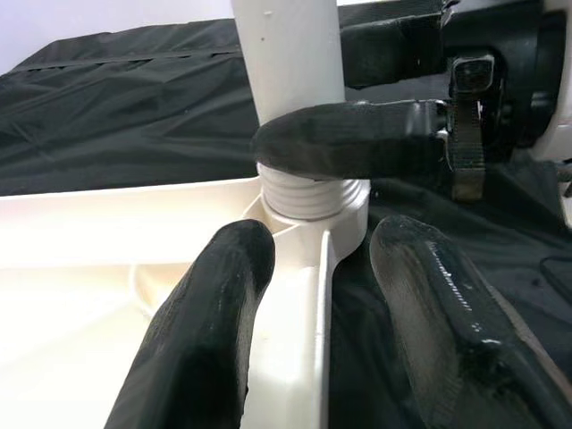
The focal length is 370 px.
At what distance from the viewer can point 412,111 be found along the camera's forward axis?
10.8 cm

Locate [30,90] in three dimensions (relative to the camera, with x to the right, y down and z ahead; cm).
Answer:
(-31.6, -14.9, 43.3)

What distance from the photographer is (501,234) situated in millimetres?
191

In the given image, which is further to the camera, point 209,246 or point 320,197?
point 320,197

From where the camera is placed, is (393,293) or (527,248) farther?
(527,248)

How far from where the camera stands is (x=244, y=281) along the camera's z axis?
0.235 feet

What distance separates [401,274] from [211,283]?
40 mm

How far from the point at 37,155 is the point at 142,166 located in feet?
0.412

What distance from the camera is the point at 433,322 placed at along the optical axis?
0.063 meters

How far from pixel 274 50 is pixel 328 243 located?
0.087 m

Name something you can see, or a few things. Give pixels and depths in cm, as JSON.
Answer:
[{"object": "threaded collar", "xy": [313, 191], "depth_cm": 15.8}]

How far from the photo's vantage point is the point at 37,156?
0.332m

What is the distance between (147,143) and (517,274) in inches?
11.37

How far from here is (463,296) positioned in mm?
61

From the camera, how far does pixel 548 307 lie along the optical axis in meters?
0.159

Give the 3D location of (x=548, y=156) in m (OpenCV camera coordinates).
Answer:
(0.093, -0.020, 0.127)

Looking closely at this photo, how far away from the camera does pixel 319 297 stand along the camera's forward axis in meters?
0.164

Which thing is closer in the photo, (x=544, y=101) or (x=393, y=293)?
(x=393, y=293)
